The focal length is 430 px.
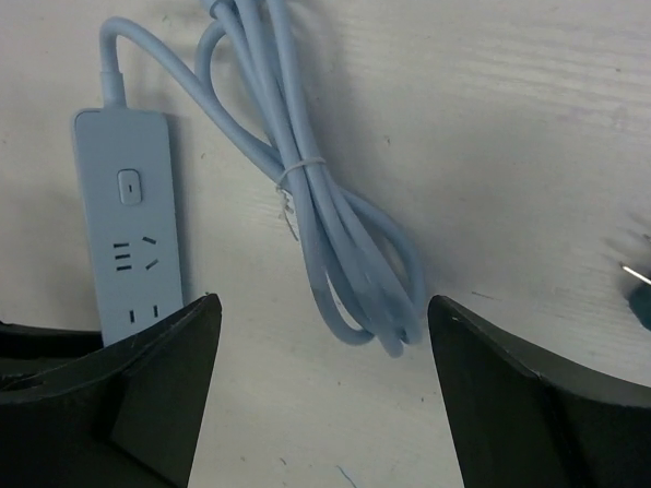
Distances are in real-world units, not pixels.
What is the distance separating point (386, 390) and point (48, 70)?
0.271 meters

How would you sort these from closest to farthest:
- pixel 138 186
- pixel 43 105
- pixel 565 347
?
pixel 565 347, pixel 138 186, pixel 43 105

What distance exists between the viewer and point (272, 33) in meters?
0.183

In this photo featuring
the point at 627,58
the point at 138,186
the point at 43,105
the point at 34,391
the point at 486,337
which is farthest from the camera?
the point at 43,105

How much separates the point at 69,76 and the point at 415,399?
0.269 meters

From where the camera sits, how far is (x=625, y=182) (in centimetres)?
16.3

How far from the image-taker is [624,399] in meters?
0.060

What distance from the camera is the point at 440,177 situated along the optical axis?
18.9 cm

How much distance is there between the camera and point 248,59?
178mm

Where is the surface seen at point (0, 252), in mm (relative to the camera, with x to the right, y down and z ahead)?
(-246, 7, 323)

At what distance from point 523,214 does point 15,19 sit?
303 mm

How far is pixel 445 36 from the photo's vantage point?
0.569ft

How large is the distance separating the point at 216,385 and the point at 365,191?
6.43 inches

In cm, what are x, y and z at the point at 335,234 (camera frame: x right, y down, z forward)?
(0.4, -0.4, 17.6)

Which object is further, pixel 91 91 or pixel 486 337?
pixel 91 91

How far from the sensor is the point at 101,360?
3.52 inches

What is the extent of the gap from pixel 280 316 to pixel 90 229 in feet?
0.347

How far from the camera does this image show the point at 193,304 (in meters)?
0.134

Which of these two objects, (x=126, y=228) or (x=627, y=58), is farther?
(x=126, y=228)

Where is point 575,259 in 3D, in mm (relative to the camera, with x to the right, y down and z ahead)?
(104, 6, 177)

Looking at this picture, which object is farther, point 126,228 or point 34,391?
point 126,228

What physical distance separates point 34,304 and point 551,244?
351mm

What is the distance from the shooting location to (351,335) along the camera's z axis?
0.632ft
